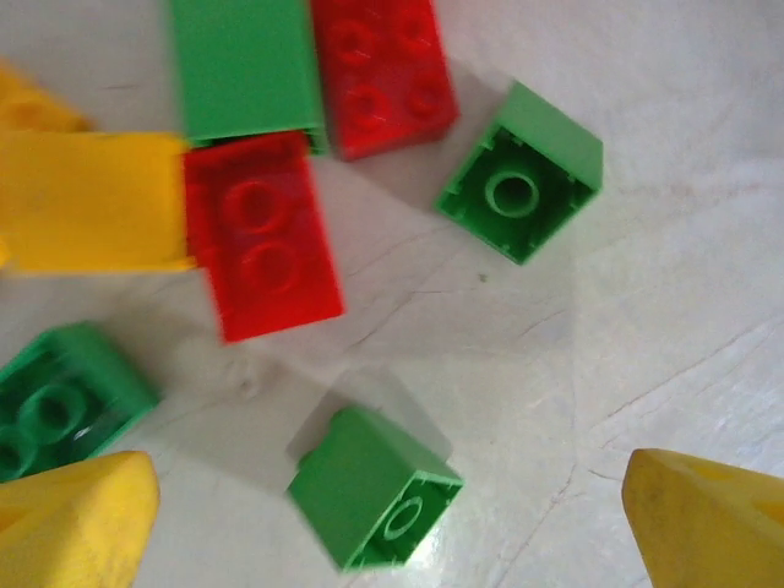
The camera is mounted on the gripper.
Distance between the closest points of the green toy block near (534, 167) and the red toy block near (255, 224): 33 mm
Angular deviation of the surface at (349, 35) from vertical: 87 degrees
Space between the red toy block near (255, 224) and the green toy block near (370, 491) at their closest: 28 mm
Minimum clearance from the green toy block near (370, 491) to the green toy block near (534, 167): 57 mm
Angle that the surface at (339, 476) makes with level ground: 46 degrees
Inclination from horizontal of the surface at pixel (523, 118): 45 degrees
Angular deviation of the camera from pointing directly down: 5 degrees
